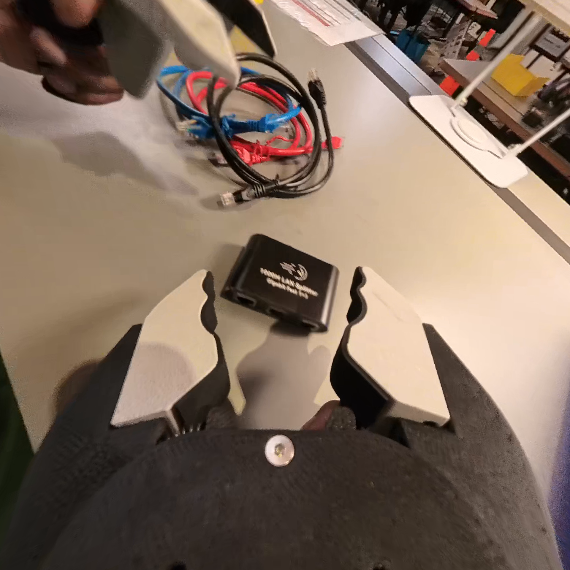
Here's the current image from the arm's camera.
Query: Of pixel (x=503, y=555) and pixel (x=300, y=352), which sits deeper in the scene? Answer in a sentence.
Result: Of pixel (x=503, y=555) and pixel (x=300, y=352), the more distant from the viewpoint is pixel (x=300, y=352).
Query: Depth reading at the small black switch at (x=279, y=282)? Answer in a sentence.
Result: In this image, the depth of the small black switch at (x=279, y=282) is roughly 166 mm.
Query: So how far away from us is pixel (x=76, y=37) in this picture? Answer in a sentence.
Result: In this image, the depth of pixel (x=76, y=37) is roughly 132 mm.
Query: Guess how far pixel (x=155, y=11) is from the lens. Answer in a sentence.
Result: Pixel (x=155, y=11) is at a depth of 100 mm.
